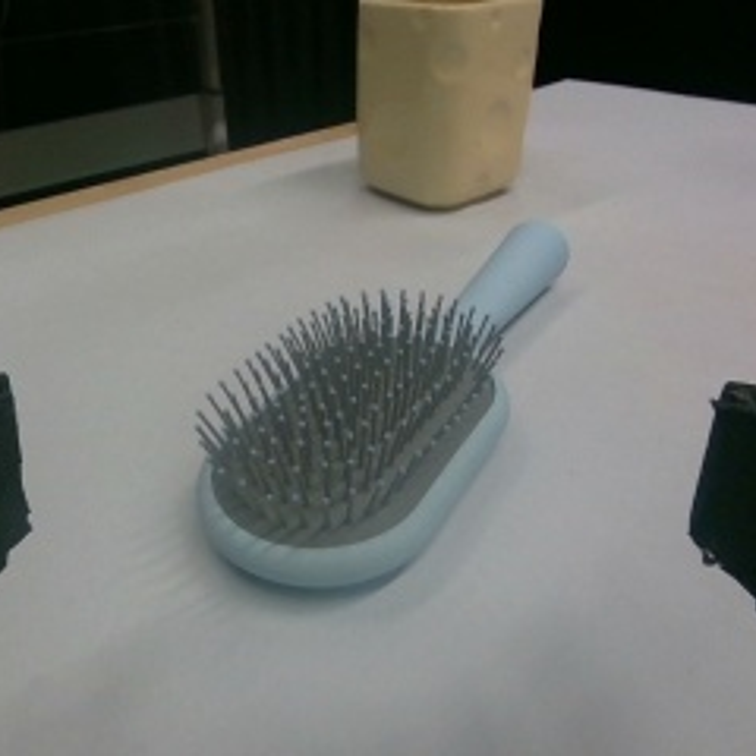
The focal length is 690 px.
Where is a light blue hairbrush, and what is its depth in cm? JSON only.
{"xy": [354, 420], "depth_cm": 19.1}
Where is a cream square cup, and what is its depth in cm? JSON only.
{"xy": [448, 51], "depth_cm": 35.8}
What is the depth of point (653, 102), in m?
0.618
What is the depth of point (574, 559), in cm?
19.1
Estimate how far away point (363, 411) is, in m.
0.193
